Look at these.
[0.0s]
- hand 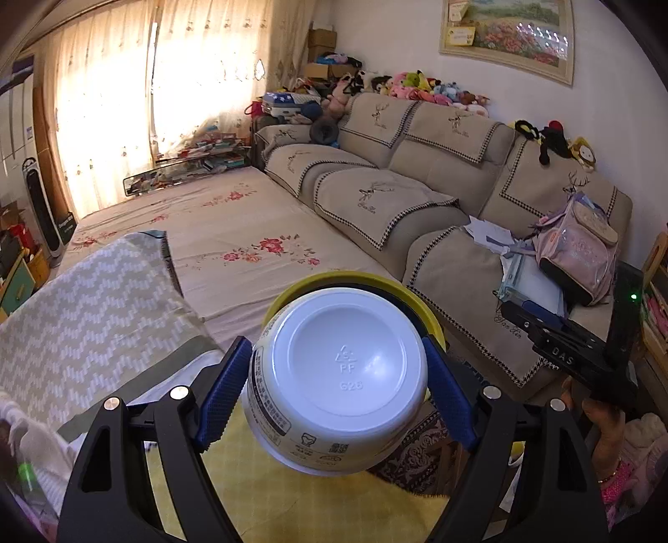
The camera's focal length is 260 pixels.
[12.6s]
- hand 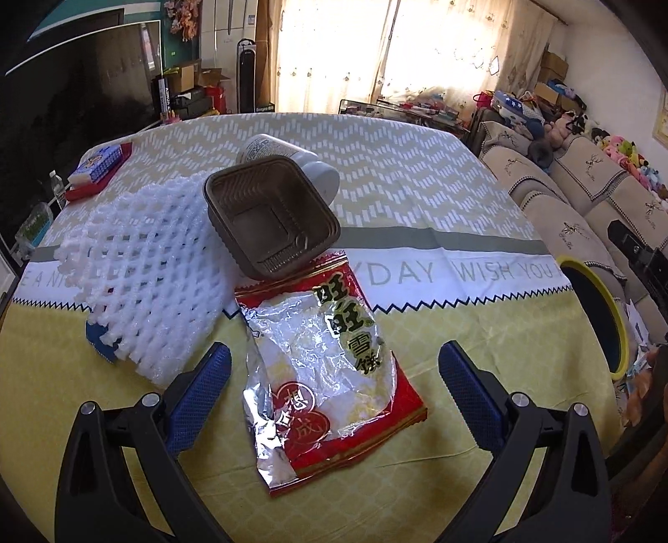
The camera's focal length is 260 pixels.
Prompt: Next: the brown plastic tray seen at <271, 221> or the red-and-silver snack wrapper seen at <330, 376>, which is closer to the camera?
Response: The red-and-silver snack wrapper.

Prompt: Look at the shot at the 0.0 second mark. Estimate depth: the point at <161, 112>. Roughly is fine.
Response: Approximately 6 ft.

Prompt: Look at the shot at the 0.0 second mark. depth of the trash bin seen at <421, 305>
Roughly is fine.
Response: Approximately 1 ft.

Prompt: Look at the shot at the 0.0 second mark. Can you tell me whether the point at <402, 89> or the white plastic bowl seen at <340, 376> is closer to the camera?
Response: The white plastic bowl seen at <340, 376>.

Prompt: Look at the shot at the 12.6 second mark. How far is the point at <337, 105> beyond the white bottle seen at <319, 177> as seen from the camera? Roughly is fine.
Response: Approximately 7 ft.

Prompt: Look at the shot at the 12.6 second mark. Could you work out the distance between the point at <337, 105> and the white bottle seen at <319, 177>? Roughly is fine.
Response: Approximately 9 ft.

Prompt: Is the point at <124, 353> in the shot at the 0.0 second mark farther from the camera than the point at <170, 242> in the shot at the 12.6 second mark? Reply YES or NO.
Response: YES.

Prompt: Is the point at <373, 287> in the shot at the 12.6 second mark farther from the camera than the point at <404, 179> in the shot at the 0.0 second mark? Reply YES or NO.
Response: NO.

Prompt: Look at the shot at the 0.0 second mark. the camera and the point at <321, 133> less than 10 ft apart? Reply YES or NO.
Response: YES.

